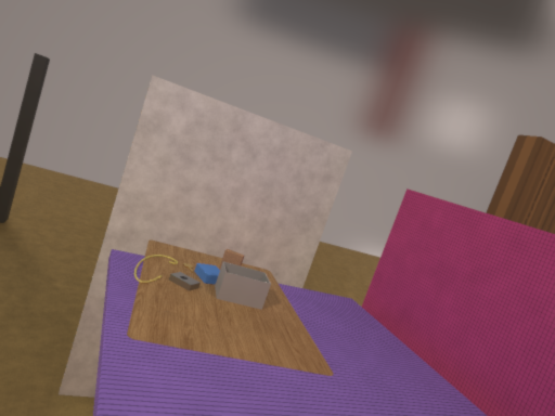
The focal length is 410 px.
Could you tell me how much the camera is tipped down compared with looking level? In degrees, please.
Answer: 7 deg
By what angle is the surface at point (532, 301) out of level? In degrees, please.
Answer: 90 deg
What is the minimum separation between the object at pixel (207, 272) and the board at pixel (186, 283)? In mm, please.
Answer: 43 mm
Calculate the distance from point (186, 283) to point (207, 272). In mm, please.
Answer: 95 mm
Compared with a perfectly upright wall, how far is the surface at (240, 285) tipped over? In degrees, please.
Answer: 0 deg
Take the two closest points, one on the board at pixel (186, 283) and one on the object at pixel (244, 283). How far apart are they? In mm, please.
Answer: 43 mm
